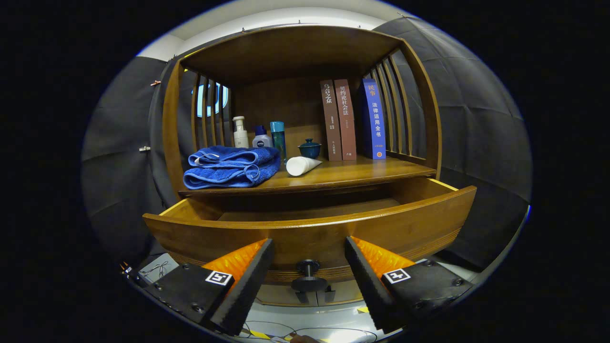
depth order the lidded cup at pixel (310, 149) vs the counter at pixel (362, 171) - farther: the lidded cup
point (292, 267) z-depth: 15.3 cm
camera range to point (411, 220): 14.1 cm
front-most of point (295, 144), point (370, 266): point (370, 266)
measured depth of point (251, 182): 24.4 cm
